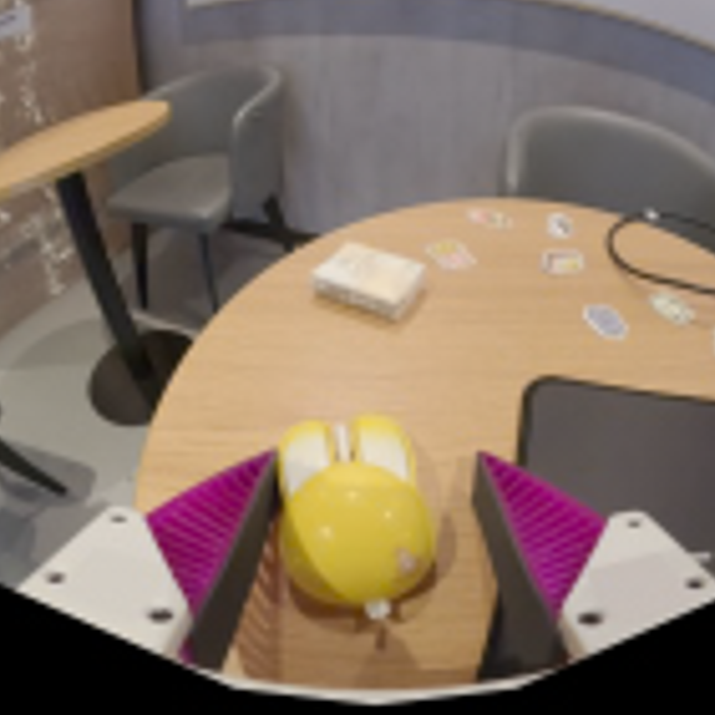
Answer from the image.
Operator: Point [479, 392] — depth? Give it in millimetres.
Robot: Approx. 245 millimetres
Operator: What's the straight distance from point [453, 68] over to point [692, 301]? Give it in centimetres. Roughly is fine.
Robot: Approx. 111 centimetres
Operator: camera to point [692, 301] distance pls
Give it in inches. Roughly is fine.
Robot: Approx. 12 inches
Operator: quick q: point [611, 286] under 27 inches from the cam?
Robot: Yes
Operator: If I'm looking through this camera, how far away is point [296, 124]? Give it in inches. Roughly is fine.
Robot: Approx. 56 inches
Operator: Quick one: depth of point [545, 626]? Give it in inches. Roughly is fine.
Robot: Approx. 3 inches
